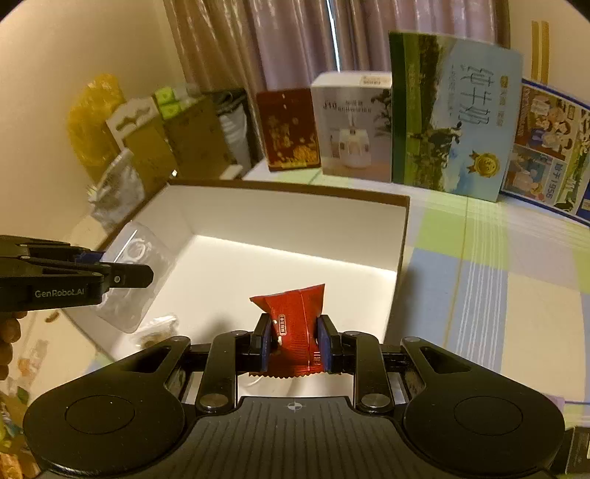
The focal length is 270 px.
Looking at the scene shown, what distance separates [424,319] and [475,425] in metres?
0.272

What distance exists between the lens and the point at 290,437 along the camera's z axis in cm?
4.6

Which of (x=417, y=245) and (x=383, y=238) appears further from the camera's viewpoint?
(x=417, y=245)

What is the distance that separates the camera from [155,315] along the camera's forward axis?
1.147ft

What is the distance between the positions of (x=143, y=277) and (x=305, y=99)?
0.404m

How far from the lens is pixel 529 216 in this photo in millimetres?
355

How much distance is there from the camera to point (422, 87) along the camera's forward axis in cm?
31.6

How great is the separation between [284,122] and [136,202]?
788mm

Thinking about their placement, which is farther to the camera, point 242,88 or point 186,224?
point 242,88

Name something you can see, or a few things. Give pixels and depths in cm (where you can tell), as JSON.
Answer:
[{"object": "checked tablecloth", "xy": [516, 265], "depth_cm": 30.0}, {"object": "clear case", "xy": [136, 306]}, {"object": "white box", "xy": [295, 217], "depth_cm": 33.5}, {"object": "red snack packet", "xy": [295, 324], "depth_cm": 13.4}]

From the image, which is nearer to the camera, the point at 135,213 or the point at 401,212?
the point at 401,212

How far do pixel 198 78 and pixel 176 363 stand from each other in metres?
1.925

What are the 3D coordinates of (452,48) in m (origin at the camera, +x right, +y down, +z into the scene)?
(0.214, -0.281, 0.248)

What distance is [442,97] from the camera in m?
0.313

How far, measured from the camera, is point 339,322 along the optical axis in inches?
11.96

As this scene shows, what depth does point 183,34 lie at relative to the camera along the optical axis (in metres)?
1.214

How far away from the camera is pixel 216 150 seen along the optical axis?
1.238 meters

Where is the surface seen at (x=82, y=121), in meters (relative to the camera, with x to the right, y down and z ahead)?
(-1.047, -0.659, 0.938)
